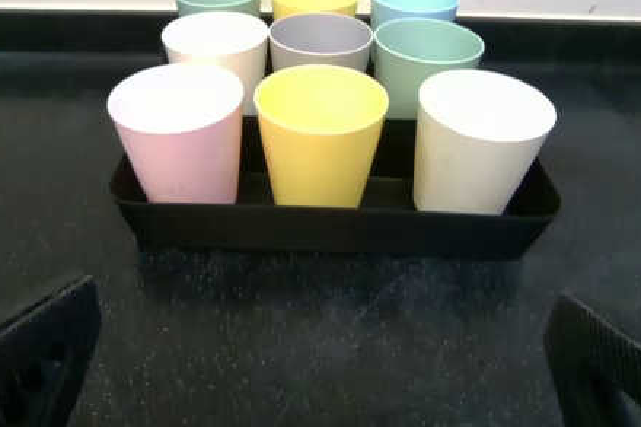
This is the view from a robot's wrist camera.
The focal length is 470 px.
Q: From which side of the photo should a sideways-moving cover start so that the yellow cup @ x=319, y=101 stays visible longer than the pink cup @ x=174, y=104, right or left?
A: Left
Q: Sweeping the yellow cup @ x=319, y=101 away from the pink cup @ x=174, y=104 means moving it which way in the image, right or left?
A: Right
